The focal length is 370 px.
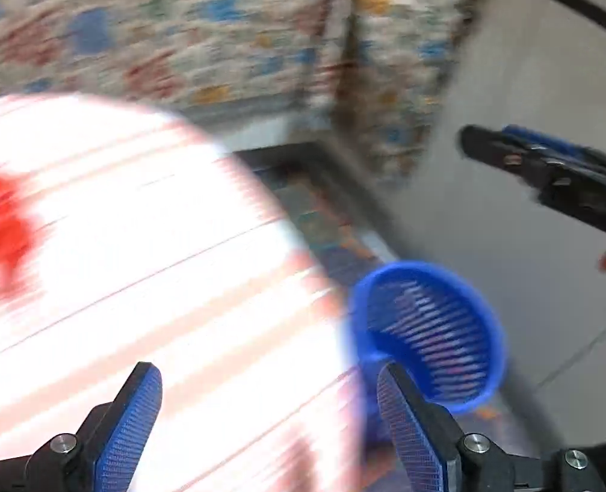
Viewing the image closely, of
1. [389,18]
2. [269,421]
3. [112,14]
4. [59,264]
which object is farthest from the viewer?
[389,18]

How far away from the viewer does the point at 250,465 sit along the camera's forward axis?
0.434 ft

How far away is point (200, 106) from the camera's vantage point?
730 millimetres

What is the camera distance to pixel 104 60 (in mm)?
568

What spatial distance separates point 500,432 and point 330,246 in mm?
544

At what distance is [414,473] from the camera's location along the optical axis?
7.9cm

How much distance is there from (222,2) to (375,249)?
2.041ft

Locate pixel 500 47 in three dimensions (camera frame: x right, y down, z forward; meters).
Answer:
(0.357, -0.356, 0.533)

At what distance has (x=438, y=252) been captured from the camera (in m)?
0.782

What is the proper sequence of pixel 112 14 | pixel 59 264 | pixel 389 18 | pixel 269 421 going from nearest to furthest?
1. pixel 269 421
2. pixel 59 264
3. pixel 112 14
4. pixel 389 18

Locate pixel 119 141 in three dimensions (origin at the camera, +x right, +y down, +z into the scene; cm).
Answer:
(-13.9, -8.3, 25.9)

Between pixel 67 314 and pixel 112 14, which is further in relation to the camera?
pixel 112 14

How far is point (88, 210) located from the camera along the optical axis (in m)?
0.204

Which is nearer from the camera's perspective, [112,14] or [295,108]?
[112,14]

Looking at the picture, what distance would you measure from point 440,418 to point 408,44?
0.732m

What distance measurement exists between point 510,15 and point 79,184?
2.250 feet

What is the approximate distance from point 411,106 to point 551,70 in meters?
0.303

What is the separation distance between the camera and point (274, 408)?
0.152 m

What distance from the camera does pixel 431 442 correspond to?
0.076 m

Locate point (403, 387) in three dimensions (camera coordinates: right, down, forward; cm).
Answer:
(2.9, 4.0, 10.0)

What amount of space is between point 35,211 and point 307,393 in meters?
0.200

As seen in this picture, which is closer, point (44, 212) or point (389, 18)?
point (44, 212)

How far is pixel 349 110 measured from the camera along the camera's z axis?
84.2cm
